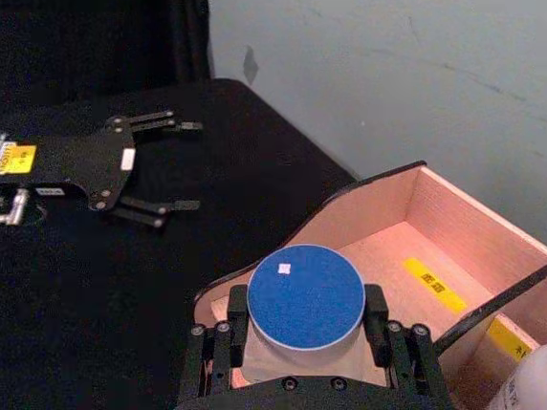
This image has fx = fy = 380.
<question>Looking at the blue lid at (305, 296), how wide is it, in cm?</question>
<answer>4.6 centimetres</answer>
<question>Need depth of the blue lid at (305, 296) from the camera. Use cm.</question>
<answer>14.8 centimetres</answer>
